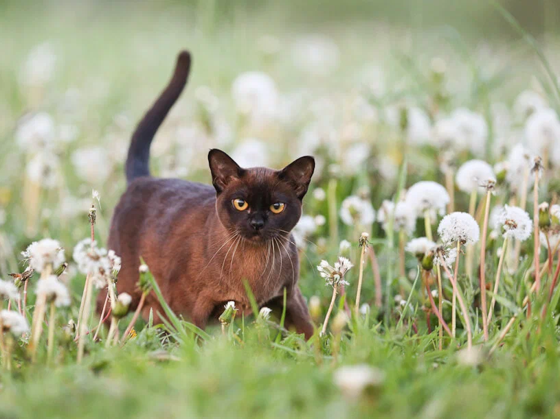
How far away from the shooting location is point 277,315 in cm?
270

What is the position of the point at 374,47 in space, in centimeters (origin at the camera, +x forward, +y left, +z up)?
(767, -106, 182)

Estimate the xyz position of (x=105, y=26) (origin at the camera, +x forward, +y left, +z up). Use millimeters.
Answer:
(8579, 2201, 2314)

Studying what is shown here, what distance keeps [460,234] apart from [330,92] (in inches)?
186

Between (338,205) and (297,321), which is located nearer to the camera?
(297,321)

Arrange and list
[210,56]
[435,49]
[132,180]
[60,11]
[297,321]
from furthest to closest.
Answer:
1. [60,11]
2. [435,49]
3. [210,56]
4. [132,180]
5. [297,321]

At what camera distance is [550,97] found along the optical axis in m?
3.40

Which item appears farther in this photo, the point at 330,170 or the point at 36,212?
the point at 36,212

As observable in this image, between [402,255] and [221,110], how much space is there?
257cm

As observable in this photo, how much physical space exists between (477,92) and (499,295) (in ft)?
5.89

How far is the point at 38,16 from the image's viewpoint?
8722 millimetres

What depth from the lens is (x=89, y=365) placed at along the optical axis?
1805mm

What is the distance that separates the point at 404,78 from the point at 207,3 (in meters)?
1.56

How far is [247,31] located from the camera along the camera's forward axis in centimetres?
584

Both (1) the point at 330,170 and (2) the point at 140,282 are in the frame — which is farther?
(1) the point at 330,170

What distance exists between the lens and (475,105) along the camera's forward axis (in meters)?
4.45

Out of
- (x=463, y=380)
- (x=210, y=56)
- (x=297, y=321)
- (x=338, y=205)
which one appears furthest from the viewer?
(x=210, y=56)

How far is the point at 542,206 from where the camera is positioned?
85.0 inches

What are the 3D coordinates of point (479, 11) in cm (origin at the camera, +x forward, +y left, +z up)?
(852, -249, 248)

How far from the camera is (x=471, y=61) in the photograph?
3.68 m

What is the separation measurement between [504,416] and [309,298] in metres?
1.56

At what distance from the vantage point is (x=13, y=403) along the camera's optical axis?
4.96 feet

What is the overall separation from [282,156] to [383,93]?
2.74 ft
